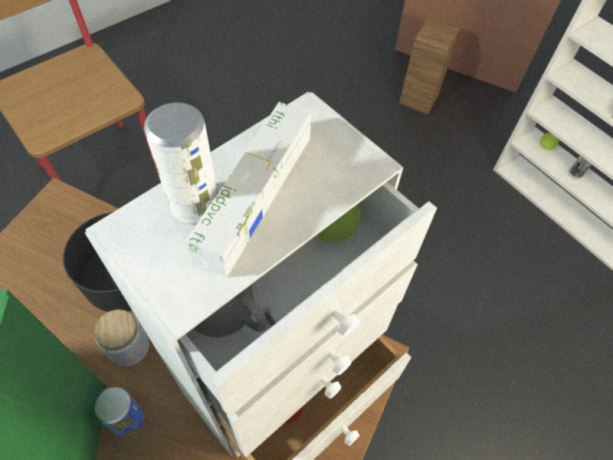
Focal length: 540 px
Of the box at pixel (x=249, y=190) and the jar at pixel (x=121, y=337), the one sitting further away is the jar.
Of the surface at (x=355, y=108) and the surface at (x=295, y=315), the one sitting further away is the surface at (x=355, y=108).
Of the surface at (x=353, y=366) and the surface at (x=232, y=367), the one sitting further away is the surface at (x=353, y=366).
